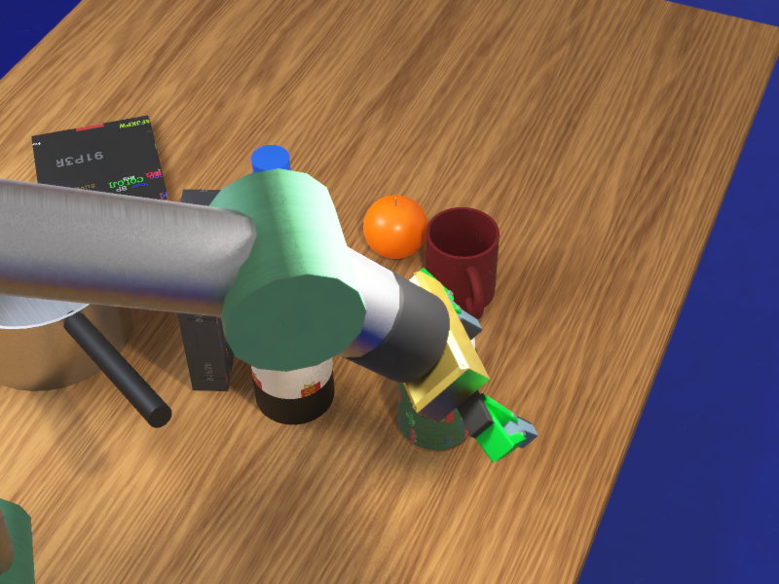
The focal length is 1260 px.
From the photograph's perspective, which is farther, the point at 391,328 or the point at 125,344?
the point at 125,344

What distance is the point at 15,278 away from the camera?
0.65m

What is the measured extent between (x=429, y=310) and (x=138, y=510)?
46.1cm

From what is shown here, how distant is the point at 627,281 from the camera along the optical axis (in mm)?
1306

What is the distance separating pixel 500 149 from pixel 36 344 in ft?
1.89

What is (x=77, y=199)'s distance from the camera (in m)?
0.67

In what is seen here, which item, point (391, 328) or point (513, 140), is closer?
point (391, 328)

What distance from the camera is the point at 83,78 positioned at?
60.68 inches

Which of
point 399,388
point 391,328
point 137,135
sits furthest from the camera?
point 137,135

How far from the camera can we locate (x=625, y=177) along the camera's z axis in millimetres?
1413

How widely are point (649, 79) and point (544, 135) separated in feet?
0.56

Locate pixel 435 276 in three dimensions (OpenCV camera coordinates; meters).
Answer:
(0.046, -0.015, 1.253)

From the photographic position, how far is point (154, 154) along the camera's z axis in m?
1.42

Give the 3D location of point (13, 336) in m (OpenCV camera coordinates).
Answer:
(-0.344, 0.040, 1.152)

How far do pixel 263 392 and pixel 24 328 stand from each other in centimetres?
22.4

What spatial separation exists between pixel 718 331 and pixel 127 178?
135.0 centimetres

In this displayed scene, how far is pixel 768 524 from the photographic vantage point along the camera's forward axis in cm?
209.2

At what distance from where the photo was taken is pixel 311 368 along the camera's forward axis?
1134mm

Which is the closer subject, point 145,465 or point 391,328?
point 391,328

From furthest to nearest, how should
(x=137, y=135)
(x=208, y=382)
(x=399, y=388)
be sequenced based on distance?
(x=137, y=135)
(x=208, y=382)
(x=399, y=388)

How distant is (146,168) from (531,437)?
71.6 centimetres

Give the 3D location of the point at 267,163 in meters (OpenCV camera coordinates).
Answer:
(-0.095, -0.101, 0.985)

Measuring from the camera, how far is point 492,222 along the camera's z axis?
1.25m
